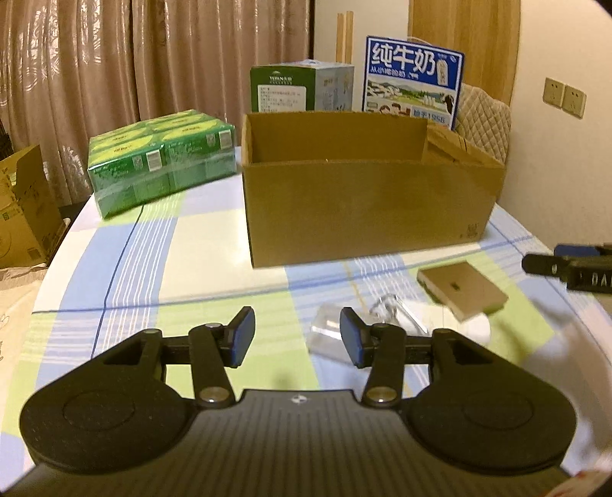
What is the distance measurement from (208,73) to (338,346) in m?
1.383

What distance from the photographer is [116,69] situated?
984 mm

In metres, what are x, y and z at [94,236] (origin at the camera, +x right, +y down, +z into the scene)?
(-0.317, -0.010, 0.362)

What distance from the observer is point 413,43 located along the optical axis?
468mm

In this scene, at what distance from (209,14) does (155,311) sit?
4.475ft

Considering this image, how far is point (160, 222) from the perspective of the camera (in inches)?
15.53

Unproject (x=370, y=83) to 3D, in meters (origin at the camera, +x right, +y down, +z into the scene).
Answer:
(0.165, -0.368, 0.567)

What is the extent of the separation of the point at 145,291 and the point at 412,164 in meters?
0.321

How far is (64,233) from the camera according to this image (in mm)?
912

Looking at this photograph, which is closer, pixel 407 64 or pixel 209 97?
pixel 407 64

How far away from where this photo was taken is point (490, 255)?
1.147 ft

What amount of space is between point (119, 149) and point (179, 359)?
0.445 m

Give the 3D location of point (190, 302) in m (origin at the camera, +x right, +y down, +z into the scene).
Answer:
(-0.115, 0.062, 0.283)

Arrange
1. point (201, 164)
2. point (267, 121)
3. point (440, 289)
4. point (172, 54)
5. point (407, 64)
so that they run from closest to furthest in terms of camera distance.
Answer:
point (440, 289) < point (267, 121) < point (201, 164) < point (407, 64) < point (172, 54)

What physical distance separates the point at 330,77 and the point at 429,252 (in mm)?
355

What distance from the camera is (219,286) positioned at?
0.995 feet

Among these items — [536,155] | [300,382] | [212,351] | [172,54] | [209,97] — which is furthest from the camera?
[209,97]

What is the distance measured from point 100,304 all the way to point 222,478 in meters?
0.319

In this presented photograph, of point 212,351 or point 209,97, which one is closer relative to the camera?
point 212,351

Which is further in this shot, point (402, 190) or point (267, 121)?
point (267, 121)

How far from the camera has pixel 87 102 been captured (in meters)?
1.007

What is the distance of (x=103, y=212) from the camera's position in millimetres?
386

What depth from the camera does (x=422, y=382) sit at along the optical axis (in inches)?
8.35
